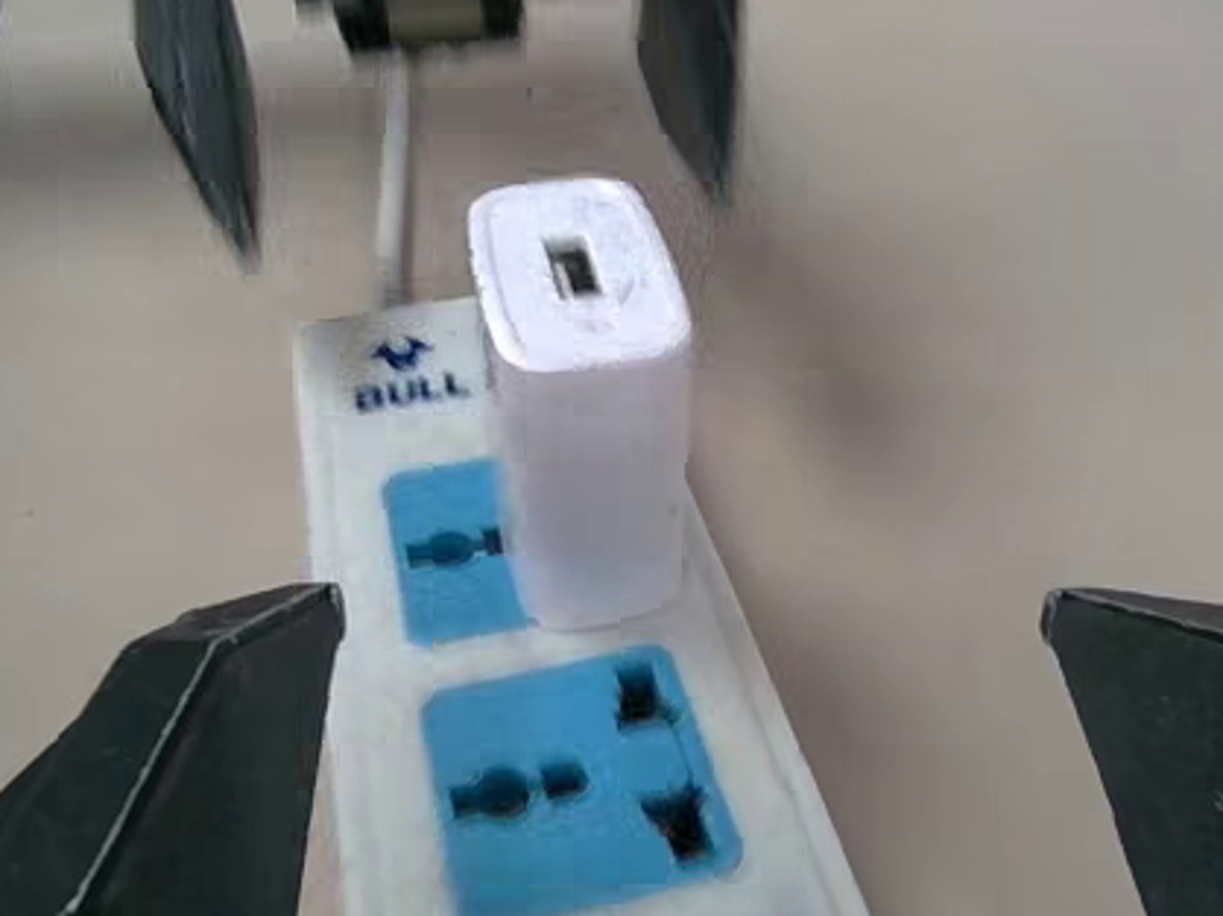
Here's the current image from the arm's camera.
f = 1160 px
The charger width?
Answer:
2.3 cm.
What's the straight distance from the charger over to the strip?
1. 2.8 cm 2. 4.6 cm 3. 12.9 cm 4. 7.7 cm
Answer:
2
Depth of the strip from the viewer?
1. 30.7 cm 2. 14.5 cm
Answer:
2
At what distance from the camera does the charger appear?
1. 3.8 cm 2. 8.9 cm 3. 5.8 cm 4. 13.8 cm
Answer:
4
